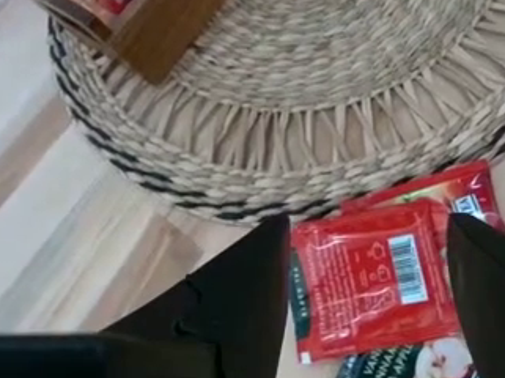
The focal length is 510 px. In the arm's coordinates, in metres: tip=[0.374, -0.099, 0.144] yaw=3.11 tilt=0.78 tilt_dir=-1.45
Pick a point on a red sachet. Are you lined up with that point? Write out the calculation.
Red sachet: at (362, 287)
Spot straight below the gripper: (393, 314)
Error right in the image ≈ -0.014 m
Error up in the image ≈ 0.012 m
Image right, in the arm's axes = (cos(yaw), sin(yaw)) = (cos(3.11), sin(3.11)) = (-1.000, 0.032)
Image up, in the arm's axes = (-sin(yaw), cos(yaw)) = (-0.032, -1.000)
Move = error right × image right + error up × image up = -0.014 × (-1.000, 0.032) + 0.012 × (-0.032, -1.000) = (0.014, -0.012) m
Goal = tip + move = (0.374, -0.099) + (0.014, -0.012) = (0.388, -0.111) m
Length of the move = √(0.014² + (-0.012)²) = 0.018 m
Lined up (within 0.02 m)? 0.018 < 0.02, so yes
